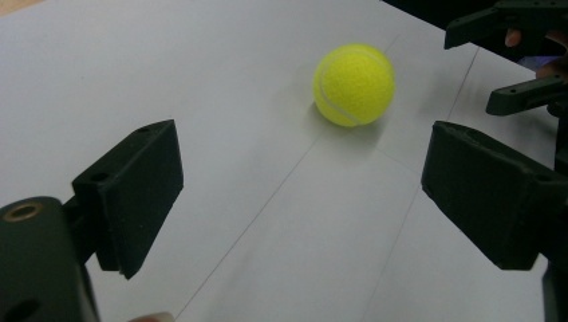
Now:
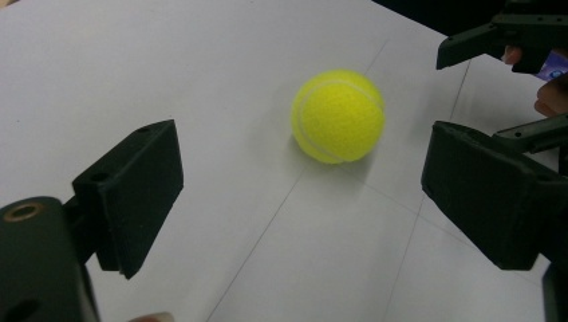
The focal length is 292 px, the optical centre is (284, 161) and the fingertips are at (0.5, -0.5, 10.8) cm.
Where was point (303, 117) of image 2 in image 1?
[324, 80]
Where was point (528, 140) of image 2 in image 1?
[522, 96]
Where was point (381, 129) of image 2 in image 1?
[391, 94]
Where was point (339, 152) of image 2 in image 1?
[354, 111]
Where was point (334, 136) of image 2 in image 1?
[350, 95]
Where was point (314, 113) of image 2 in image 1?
[333, 76]
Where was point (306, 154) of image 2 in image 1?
[324, 118]
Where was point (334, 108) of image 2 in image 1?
[352, 71]
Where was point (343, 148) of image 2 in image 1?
[358, 107]
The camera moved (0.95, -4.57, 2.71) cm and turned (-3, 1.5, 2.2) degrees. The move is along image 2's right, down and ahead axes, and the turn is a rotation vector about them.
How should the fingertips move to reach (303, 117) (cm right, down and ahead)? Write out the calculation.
Same point in image 1: (324, 80)
Lens distortion: small
Corrected for the turn = (324, 80) rotated by (3, -1.5, -2.2) degrees = (313, 62)
Disparity in y = 62 - 117 = -55 px
Pixels from centre = 62 - 161 = -99 px
Depth = (focal length * move down - pixels from centre * move ahead) / disparity = (292 * (-4.57) - (-99) * 2.71) / (-55) = (-1334.44 - (-268.29)) / (-55) = -1066.15 / (-55) = 19.4 cm
Right of the camera = (x - centre x) * depth / focal length = (303 - 284) * 19.4 / 292 = 1.3 cm
Down from the camera = (y - centre y) * depth / focal length = (117 - 161) * 19.4 / 292 = -2.9 cm
From the fingertips = (right, down, depth) - fingertips = (1.3, -2.9, 19.4) - (0.5, -0.5, 10.8) = (0.8, -2.4, 8.6) cm
Is that point where the fingertips would close? no
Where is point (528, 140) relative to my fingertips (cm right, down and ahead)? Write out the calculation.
Same point in image 1: (522, 96)
Lens distortion: small
Corrected for the turn = (522, 96) rotated by (3, -1.5, -2.2) degrees = (510, 72)
Disparity in y = 72 - 140 = -68 px
Pixels from centre = 72 - 161 = -89 px
Depth = (focal length * move down - pixels from centre * move ahead) / disparity = (292 * (-4.57) - (-89) * 2.71) / (-68) = (-1334.44 - (-241.19)) / (-68) = -1093.25 / (-68) = 16.1 cm
Right of the camera ≈ 13.7 cm
Down from the camera ≈ -1.2 cm
From the fingertips = (right, down, depth) - fingertips = (13.7, -1.2, 16.1) - (0.5, -0.5, 10.8) = (13.2, -0.7, 5.3) cm
Is that point where the fingertips would close? no
